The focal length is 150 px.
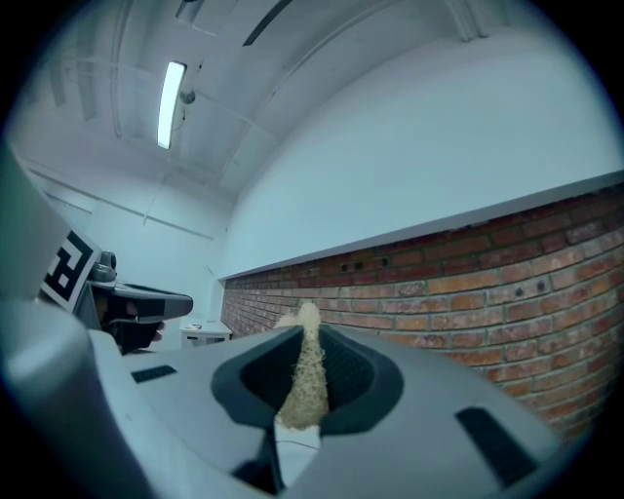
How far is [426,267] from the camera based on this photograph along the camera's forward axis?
1.413 ft

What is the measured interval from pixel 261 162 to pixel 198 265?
74.54 inches

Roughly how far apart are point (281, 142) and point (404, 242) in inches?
74.31

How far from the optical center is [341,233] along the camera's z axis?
557mm

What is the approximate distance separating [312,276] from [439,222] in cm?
63.2

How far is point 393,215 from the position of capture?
1.389 feet

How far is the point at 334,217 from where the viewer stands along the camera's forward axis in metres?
0.605

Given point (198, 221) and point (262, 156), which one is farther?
point (198, 221)

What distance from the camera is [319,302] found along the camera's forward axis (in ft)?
2.366

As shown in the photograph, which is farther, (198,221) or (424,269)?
(198,221)

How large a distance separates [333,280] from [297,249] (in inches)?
9.11

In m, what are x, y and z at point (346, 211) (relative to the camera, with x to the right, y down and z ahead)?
(0.131, -0.166, 0.567)

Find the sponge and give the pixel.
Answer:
[303,379]

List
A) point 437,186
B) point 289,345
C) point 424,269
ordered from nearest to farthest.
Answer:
point 289,345 → point 437,186 → point 424,269

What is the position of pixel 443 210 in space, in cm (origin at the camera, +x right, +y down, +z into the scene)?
(35.1, -11.6, 31.7)

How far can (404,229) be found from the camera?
399mm

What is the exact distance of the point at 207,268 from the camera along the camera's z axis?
210.8 centimetres

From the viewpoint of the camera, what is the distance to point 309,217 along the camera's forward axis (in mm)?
732
